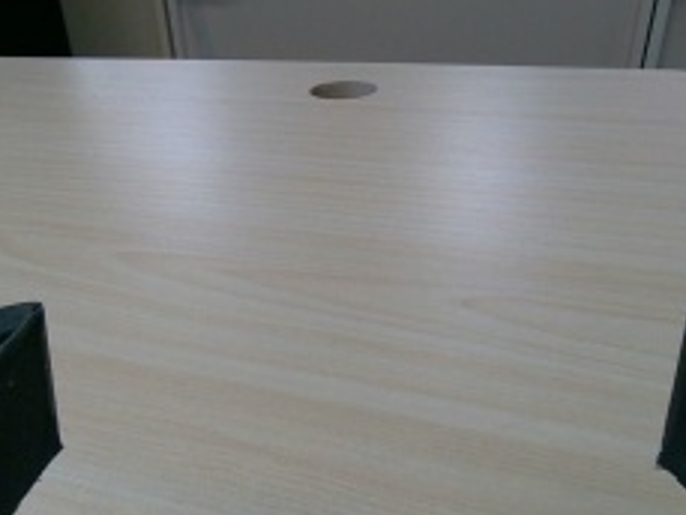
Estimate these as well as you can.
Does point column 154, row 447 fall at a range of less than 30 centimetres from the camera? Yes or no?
yes
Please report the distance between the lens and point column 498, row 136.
38.8 centimetres
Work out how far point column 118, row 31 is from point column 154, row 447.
191.4 centimetres
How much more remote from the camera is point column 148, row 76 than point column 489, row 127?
14.4 centimetres
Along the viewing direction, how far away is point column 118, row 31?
185.5 centimetres
